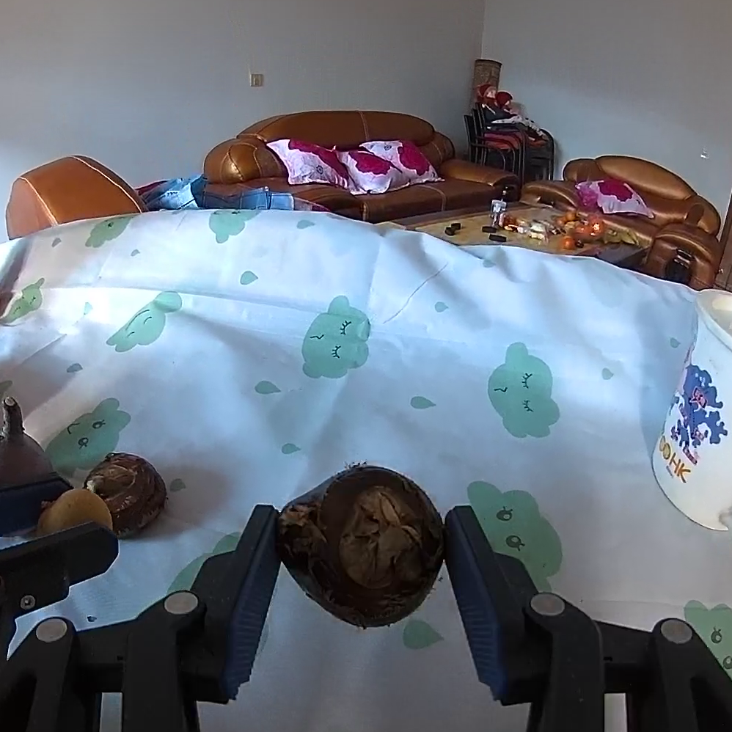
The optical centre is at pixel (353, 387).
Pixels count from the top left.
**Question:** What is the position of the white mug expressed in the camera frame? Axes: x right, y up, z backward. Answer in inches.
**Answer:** (6.5, -1.4, -6.3)

